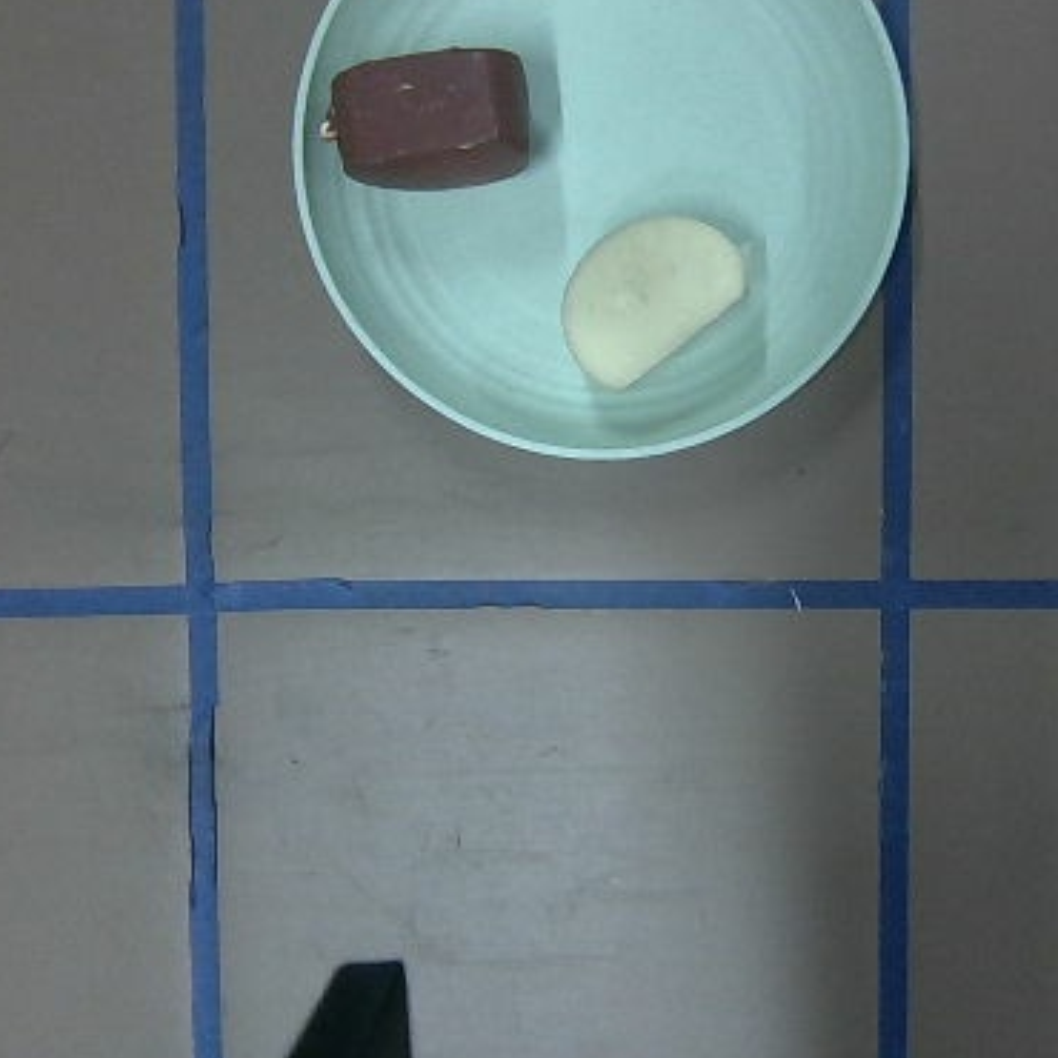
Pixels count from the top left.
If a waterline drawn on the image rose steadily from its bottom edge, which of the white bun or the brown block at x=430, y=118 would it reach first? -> the white bun
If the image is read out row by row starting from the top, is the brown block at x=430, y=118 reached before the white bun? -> yes
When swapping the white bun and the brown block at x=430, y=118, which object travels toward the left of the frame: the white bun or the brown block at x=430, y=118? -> the white bun
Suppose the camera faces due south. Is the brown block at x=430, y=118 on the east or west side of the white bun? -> east
